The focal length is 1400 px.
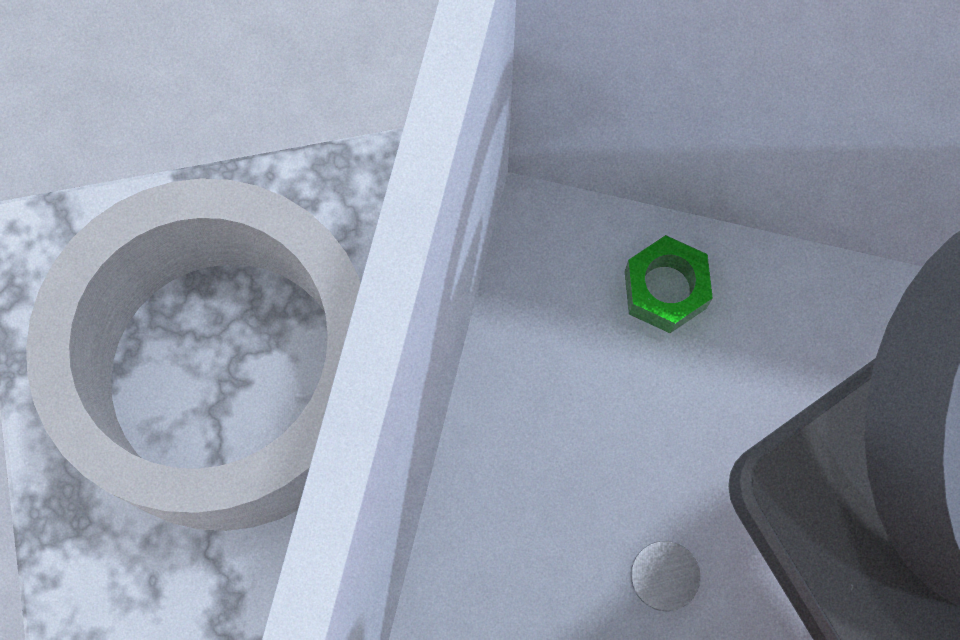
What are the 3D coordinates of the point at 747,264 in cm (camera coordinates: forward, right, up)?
(46.3, 8.9, 1.8)

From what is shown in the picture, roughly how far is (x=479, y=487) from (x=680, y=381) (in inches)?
2.90

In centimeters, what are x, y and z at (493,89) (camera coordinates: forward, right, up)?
(34.9, 0.3, 5.8)

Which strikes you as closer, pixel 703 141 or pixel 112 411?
pixel 703 141

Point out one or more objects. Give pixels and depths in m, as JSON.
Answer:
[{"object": "coin", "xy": [665, 576], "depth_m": 0.435}]

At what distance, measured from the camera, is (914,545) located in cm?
29.0

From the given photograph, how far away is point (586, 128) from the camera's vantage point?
0.420 metres

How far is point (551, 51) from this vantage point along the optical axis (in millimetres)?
376

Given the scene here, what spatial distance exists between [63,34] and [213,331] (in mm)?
1017

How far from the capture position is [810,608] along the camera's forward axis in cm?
29.8

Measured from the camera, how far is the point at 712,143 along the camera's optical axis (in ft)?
1.340

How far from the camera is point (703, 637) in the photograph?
17.01 inches

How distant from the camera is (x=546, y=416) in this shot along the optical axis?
45.0cm

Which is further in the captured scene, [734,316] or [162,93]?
[162,93]

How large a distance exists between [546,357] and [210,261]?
115 mm

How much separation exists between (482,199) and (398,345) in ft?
0.388

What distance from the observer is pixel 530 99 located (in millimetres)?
410

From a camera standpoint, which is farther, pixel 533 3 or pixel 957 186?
pixel 957 186
